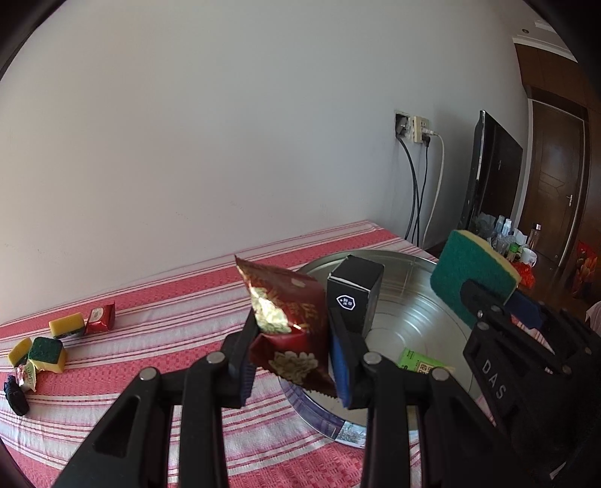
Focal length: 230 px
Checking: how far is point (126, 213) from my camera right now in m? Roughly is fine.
It's 0.33 metres away.
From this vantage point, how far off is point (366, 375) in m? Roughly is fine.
Its depth is about 0.07 metres.
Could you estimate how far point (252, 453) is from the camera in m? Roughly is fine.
0.15 metres or so.
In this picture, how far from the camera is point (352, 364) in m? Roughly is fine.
Somewhere near 0.07 metres.
